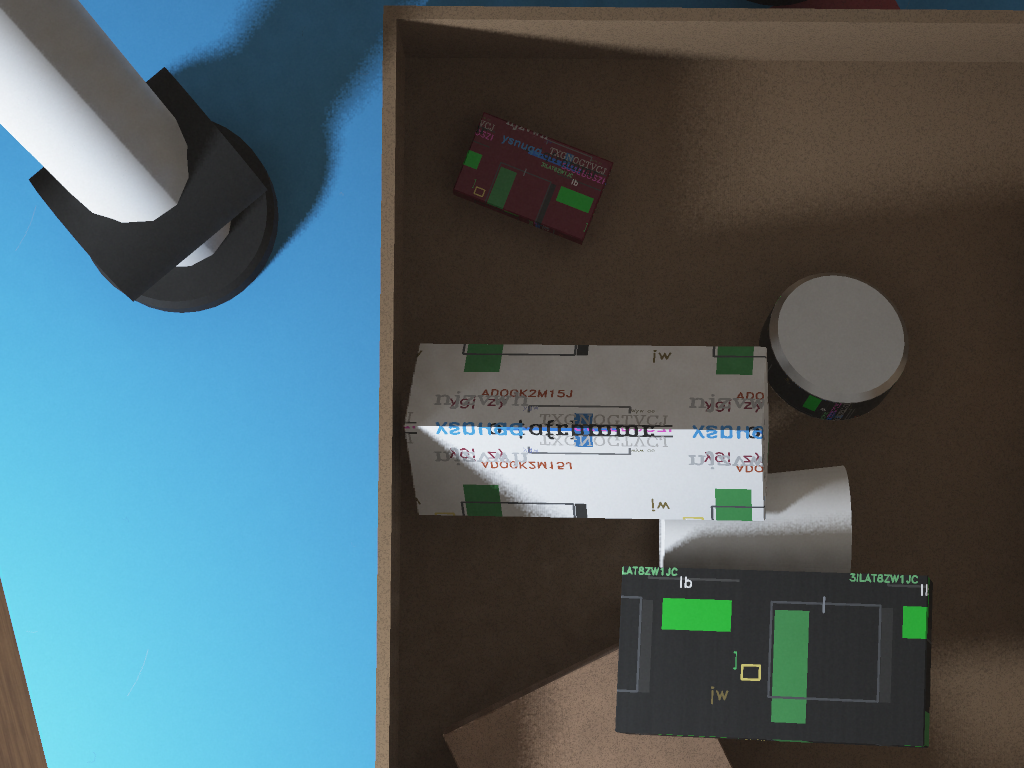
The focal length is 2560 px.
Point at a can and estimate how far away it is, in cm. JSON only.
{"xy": [834, 346], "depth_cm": 150.7}
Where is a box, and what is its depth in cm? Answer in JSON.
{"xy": [775, 656], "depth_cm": 142.8}
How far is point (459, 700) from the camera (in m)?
1.544
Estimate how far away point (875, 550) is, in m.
1.550
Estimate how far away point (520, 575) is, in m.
1.549
